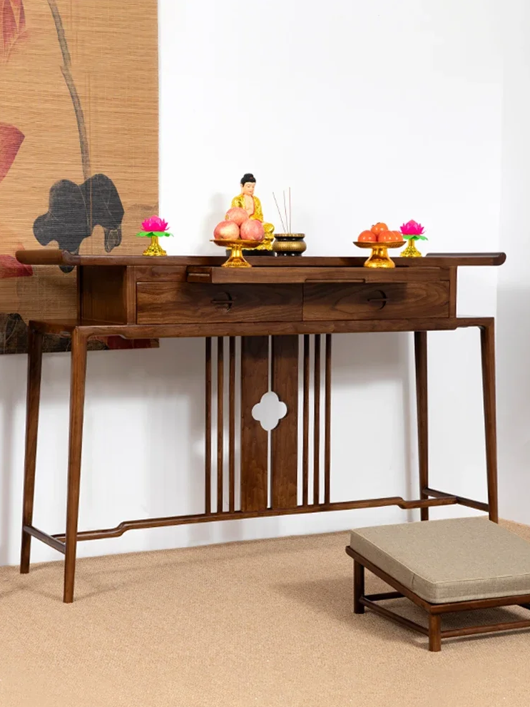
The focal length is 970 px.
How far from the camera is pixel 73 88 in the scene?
310 cm

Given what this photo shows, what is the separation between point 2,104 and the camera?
9.84 feet

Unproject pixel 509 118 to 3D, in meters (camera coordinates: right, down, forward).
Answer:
(0.98, -0.94, 3.85)

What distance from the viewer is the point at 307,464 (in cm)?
337

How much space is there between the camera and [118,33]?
10.3 ft

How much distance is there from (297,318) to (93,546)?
108cm

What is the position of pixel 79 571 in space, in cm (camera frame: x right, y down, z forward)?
(-60, 70, 311)

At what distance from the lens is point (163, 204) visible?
329cm

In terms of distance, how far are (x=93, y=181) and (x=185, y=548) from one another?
1307 millimetres

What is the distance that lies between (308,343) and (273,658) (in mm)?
1239

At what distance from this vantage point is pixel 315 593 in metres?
2.87

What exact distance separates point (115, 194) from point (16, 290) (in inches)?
17.9

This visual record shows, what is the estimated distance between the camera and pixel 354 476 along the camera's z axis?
146 inches

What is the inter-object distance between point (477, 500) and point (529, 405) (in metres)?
0.46

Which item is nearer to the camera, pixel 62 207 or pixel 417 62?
pixel 62 207

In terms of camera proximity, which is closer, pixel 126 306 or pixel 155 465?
pixel 126 306

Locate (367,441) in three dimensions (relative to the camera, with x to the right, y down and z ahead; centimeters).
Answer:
(39, 34, 372)

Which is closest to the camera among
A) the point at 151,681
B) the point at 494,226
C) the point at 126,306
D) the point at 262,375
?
the point at 151,681

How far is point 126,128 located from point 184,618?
1.58 meters

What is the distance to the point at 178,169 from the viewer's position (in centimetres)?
331

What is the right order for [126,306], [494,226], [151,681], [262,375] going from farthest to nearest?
[494,226] → [262,375] → [126,306] → [151,681]

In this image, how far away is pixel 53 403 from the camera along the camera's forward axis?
3.20 meters

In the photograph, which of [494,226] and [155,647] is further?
[494,226]
